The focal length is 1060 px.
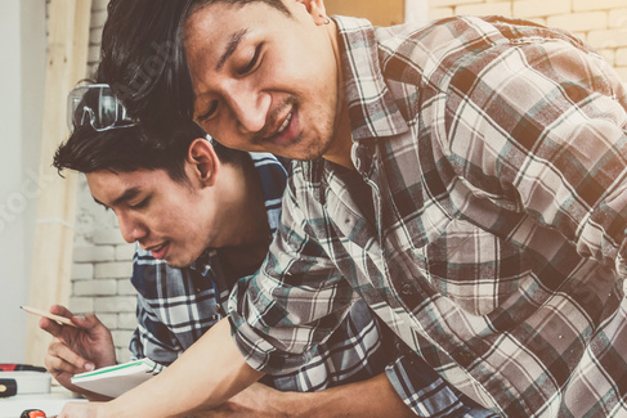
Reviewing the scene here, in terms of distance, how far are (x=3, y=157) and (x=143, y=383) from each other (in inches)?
71.9

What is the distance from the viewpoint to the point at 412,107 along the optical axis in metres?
1.67

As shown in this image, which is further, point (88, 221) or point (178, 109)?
point (88, 221)

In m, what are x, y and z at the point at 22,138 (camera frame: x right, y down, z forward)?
(-0.99, -0.24, 3.57)

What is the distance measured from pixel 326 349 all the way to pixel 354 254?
208mm

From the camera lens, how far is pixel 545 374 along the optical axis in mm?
1624

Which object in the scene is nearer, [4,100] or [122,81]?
[122,81]

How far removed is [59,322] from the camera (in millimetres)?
2614

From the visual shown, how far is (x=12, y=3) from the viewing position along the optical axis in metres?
3.62

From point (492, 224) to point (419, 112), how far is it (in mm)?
212

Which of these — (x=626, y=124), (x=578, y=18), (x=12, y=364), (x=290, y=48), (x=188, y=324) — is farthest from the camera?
(x=12, y=364)

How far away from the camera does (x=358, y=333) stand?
189 centimetres

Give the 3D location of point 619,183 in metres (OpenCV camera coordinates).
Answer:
(0.39, -0.03, 1.39)

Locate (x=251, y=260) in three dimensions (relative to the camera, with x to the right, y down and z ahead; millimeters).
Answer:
(-120, 100, 2044)

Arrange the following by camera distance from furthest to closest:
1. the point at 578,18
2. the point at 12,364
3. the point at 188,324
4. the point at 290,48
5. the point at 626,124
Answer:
the point at 12,364
the point at 578,18
the point at 188,324
the point at 290,48
the point at 626,124

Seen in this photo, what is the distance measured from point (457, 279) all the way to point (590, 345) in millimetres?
233

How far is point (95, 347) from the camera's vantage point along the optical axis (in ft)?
8.16

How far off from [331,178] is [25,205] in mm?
2079

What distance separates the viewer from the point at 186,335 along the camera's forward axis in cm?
219

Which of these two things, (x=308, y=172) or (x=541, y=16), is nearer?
(x=308, y=172)

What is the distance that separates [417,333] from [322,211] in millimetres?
272

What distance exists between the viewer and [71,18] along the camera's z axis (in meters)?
3.38

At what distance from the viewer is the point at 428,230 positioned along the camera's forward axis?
1691 mm
